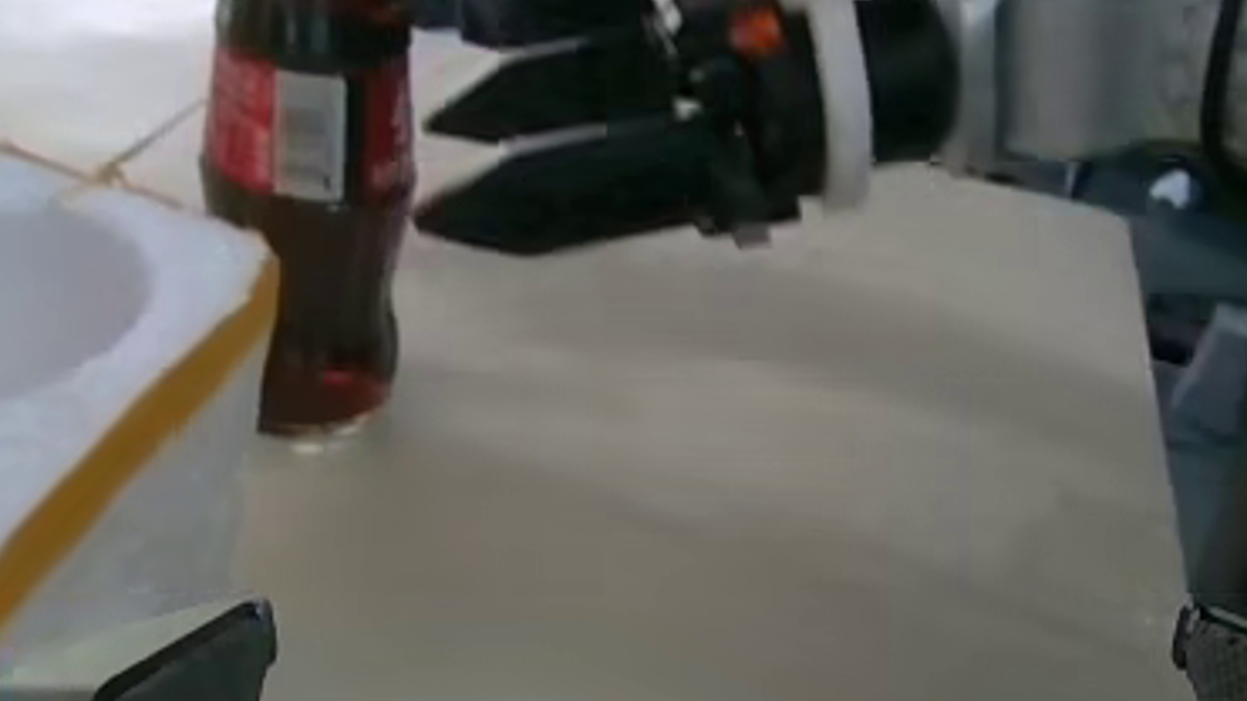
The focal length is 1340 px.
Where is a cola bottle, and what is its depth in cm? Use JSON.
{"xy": [311, 75], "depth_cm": 32.7}
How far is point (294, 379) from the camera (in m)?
0.370
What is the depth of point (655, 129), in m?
0.346
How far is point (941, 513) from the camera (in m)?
0.422
